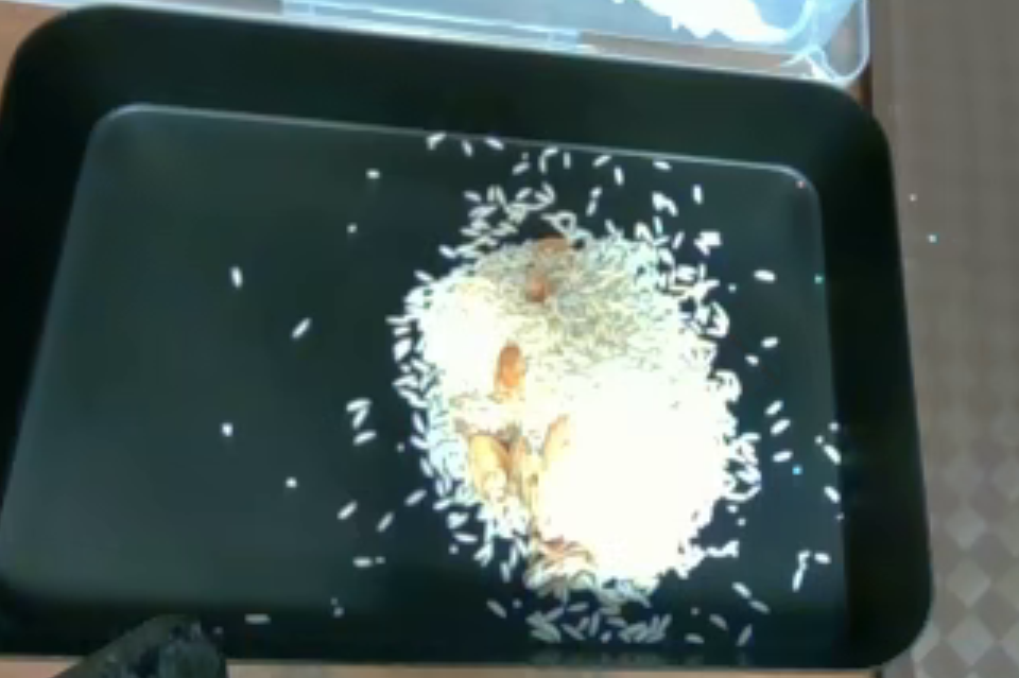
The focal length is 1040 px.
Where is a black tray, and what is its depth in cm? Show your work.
Pixel: (128, 409)
Edge pixels: (399, 659), (415, 41)
Size in the image = √((415 - 399)² + (659 - 41)²) = 618 px
Physical size ≈ 19.0 cm
Distance = focal length × physical size / size in the image = 1040 × 19.0 / 618 = 32.0 cm
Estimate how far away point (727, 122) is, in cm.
36.1
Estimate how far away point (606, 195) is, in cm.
35.9
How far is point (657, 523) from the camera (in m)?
0.32
